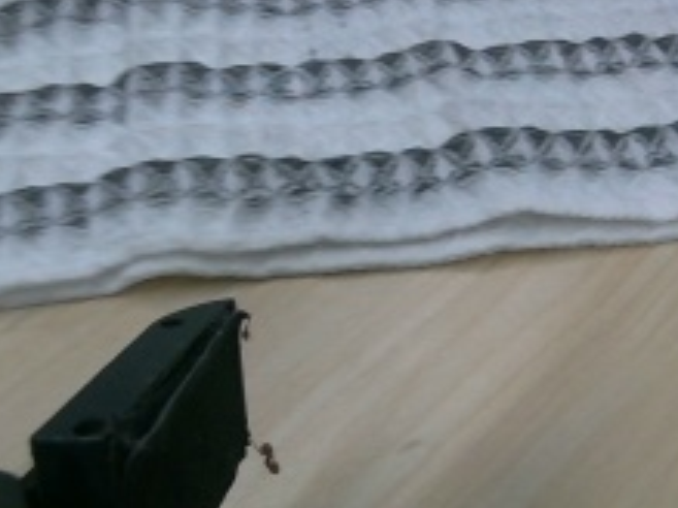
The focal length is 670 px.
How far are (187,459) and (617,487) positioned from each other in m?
0.09

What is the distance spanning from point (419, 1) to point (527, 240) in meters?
0.09

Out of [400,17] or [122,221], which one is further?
[400,17]

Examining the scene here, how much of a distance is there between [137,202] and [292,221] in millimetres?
36

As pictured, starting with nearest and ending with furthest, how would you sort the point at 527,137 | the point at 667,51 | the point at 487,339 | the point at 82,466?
the point at 82,466, the point at 487,339, the point at 527,137, the point at 667,51

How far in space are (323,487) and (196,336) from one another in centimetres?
5.3

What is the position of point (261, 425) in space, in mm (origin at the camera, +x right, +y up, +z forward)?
(-15, -34, 134)

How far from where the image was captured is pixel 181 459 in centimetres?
7.7

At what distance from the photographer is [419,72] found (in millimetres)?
182

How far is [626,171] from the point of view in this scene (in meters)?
0.16

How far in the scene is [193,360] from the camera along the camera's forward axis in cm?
8.4

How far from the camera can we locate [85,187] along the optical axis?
165 mm

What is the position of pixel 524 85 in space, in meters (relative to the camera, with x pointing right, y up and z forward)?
(0.050, 0.046, 0.178)

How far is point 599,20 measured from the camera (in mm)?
195

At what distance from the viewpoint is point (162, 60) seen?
19.0cm

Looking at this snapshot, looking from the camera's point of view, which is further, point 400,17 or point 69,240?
point 400,17

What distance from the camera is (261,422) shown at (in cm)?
13.4

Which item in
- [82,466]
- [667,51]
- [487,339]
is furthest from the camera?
[667,51]

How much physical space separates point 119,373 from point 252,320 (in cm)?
7.1

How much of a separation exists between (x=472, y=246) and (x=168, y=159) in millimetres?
75

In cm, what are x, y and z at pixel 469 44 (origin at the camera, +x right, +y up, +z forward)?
(3.7, 5.9, 18.9)

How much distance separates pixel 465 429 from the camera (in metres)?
0.13

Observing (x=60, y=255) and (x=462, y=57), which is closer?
(x=60, y=255)
